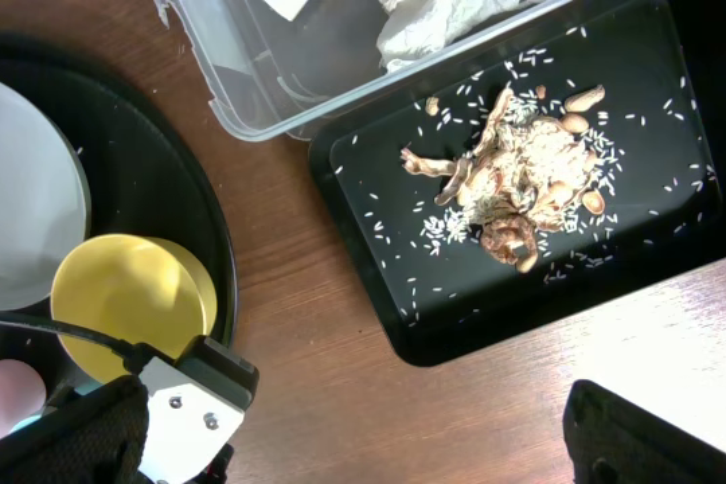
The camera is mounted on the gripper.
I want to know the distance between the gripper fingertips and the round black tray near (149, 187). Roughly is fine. 12 in
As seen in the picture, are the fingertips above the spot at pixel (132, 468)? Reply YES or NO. YES
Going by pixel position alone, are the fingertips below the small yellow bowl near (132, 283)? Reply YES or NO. YES
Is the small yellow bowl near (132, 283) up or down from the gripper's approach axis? down
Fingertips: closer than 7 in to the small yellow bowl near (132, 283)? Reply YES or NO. NO
